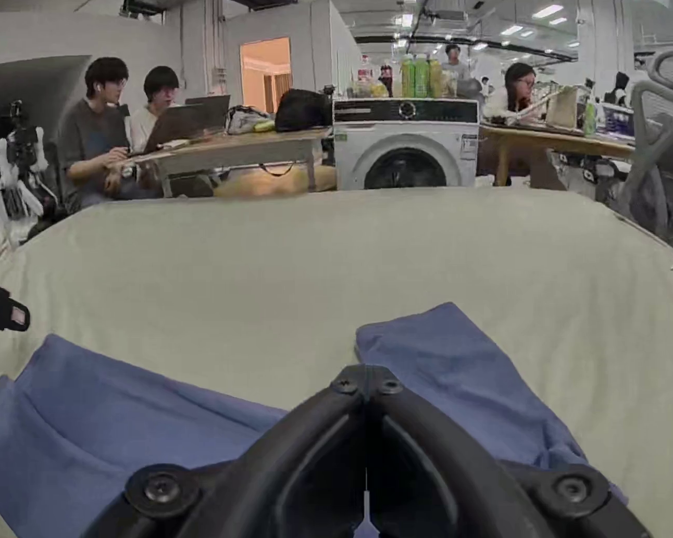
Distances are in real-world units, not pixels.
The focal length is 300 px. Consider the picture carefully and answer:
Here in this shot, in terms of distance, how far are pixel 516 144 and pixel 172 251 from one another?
1231 millimetres

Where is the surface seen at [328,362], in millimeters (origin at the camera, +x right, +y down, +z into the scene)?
(-9, 98, 305)

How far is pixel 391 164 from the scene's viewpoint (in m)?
1.141

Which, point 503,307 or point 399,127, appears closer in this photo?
point 503,307

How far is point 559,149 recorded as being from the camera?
3.164 feet

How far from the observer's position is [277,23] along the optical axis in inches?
175.65

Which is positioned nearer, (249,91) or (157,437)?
(157,437)

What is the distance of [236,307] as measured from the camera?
0.398 m

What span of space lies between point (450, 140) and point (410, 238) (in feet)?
2.342

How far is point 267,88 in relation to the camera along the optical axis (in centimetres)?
549.9

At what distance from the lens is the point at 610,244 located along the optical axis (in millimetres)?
445

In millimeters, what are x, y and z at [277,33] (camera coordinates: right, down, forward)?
(-1313, -4615, 4583)

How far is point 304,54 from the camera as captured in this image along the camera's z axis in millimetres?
4809

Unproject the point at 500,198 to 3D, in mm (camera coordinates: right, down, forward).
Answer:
(465, -195, 736)

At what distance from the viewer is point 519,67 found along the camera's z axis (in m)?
1.373

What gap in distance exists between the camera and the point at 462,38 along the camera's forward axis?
18.620 feet

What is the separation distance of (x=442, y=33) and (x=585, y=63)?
3.833 meters

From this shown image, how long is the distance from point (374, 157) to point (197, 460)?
1.129 m

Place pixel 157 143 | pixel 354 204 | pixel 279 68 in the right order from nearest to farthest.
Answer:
pixel 354 204
pixel 157 143
pixel 279 68

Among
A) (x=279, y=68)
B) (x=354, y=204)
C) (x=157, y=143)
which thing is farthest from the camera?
(x=279, y=68)

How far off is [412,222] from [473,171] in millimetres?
675

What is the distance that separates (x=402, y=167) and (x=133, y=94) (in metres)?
5.355

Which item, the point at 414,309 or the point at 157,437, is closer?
the point at 157,437
